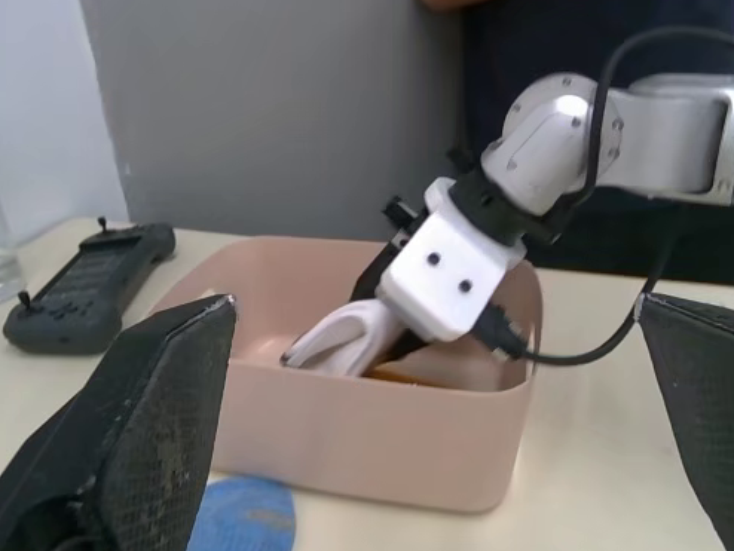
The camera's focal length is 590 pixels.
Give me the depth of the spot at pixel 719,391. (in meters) about 0.077m
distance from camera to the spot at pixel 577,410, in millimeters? about 405mm
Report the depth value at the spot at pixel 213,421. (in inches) about 3.6in
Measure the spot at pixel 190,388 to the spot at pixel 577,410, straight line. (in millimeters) about 375mm
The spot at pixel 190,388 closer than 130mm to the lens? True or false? true
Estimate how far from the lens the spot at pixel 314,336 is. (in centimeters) about 34.3cm
